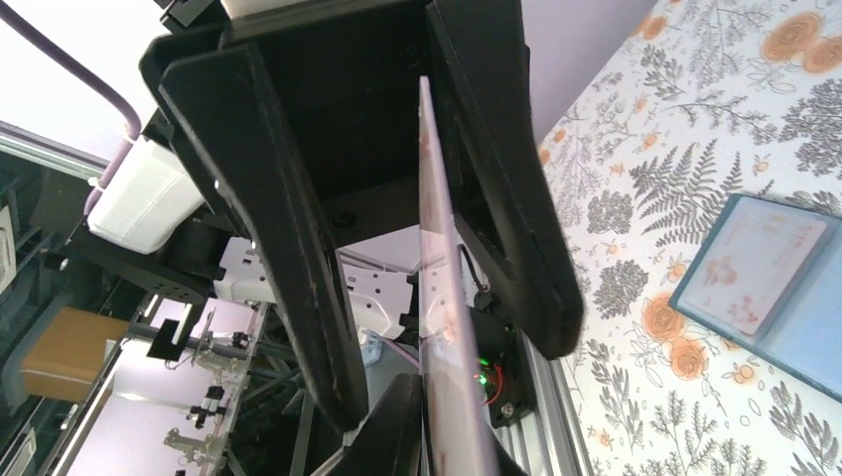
Prompt: Give the true size of the pale VIP card at (770, 233) along its longest axis.
[a] 5.5 centimeters [b] 14.5 centimeters [c] 9.0 centimeters
Response: [c]

Prompt: Determine whether the pale VIP card at (770, 233) is wider than 3 centimeters.
[a] Yes [b] No
Response: [a]

Prompt: Need depth of the pale VIP card at (770, 233) from the camera.
[a] 42.0 centimeters [b] 59.5 centimeters [c] 20.9 centimeters [d] 29.6 centimeters
Response: [d]

